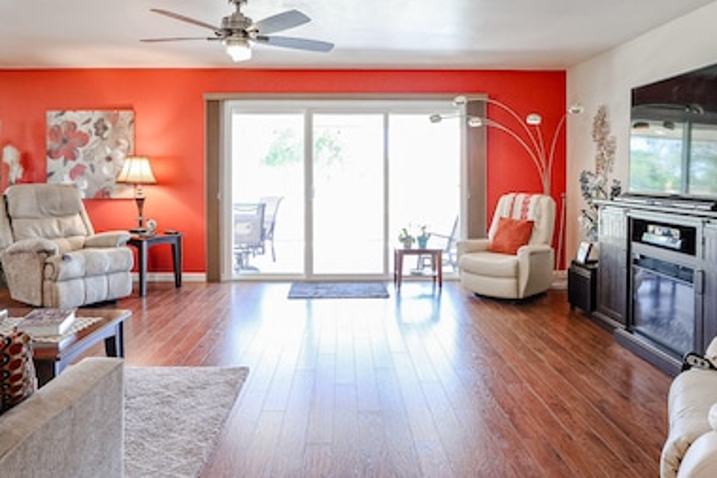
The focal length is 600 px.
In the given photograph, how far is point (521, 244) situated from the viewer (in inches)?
217

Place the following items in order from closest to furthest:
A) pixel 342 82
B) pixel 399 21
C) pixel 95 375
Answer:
pixel 95 375, pixel 399 21, pixel 342 82

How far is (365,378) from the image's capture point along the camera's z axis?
3.50m

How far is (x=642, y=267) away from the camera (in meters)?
4.06

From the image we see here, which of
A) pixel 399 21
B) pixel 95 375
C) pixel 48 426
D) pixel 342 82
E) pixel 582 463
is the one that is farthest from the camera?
pixel 342 82

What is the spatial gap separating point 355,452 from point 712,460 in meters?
1.40

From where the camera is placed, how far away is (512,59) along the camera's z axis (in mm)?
5636

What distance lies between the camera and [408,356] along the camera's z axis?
12.8ft

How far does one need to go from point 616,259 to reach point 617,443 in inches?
78.3

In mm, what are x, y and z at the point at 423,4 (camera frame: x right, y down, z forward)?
(433, -1554, 3864)

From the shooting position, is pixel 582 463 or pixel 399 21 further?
pixel 399 21

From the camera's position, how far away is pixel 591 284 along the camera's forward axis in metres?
4.79

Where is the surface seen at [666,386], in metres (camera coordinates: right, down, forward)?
(1.68, 0.79, 3.37)

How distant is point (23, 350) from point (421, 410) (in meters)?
1.95

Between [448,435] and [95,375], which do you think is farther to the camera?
[448,435]

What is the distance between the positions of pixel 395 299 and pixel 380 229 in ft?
3.49

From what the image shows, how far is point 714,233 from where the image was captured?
10.6 feet

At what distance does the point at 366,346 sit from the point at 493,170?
2.94 meters

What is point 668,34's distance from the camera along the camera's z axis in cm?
429

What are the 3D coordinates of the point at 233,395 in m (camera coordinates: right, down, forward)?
(-0.65, 0.80, 3.24)

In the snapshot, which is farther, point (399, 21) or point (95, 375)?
point (399, 21)

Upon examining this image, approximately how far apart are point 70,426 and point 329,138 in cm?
489

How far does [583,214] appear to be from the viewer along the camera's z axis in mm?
5459
